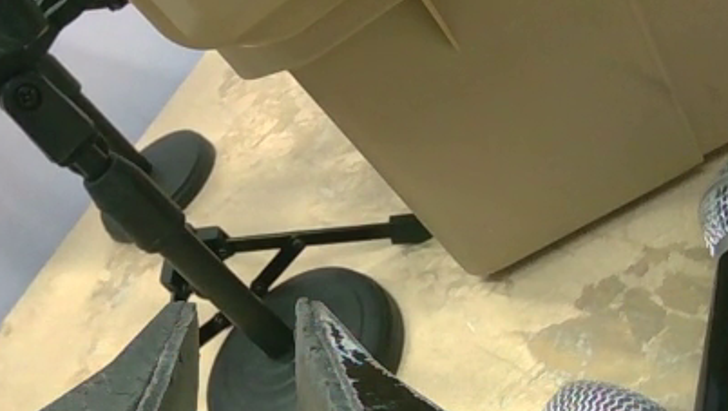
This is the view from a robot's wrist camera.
Camera-to-point x=312, y=210 range? ~19.3 inches
Camera-to-point x=252, y=98 range? ~25.7 inches
Camera-to-point x=661, y=250 range? ~13.1 inches
Camera-to-point x=373, y=205 range? ~18.0 inches
Camera-to-point x=178, y=53 range? ~33.4 inches
Camera-to-point x=78, y=214 range? ~29.7 inches
